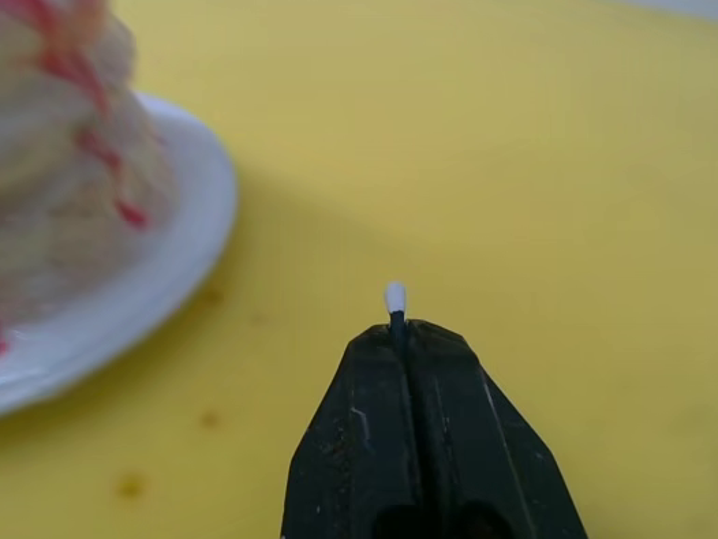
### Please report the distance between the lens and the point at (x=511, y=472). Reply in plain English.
The scene depth at the point at (x=511, y=472) is 61 millimeters.

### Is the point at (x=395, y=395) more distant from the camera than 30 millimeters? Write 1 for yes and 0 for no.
1

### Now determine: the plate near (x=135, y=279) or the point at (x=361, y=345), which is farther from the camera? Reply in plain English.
Of the plate near (x=135, y=279) and the point at (x=361, y=345), the camera is farther from the plate near (x=135, y=279).

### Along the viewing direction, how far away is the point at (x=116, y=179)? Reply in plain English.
The point at (x=116, y=179) appears at a camera distance of 110 millimeters.

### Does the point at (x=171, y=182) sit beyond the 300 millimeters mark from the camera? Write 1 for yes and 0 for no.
0

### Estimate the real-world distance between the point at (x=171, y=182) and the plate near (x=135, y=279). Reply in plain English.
The distance separating the point at (x=171, y=182) and the plate near (x=135, y=279) is roughly 31 millimeters.

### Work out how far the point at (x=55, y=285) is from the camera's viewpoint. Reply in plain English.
The point at (x=55, y=285) appears at a camera distance of 105 millimeters.

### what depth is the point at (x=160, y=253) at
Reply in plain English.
The camera sees the point at (x=160, y=253) at a depth of 120 millimeters.

